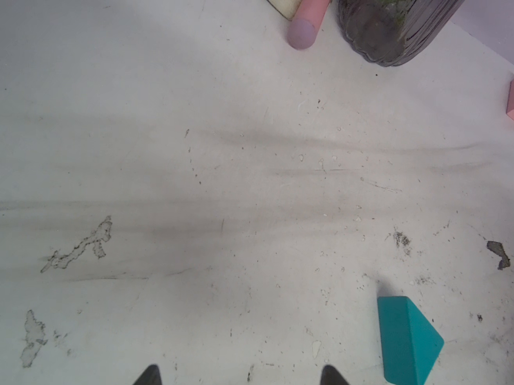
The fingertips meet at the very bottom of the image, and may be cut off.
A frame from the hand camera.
<question>Tell me the gap between the fingertips and the teal triangle at (403, 345). (Unit: millimeters)</question>
<answer>Roughly 150 millimetres.</answer>
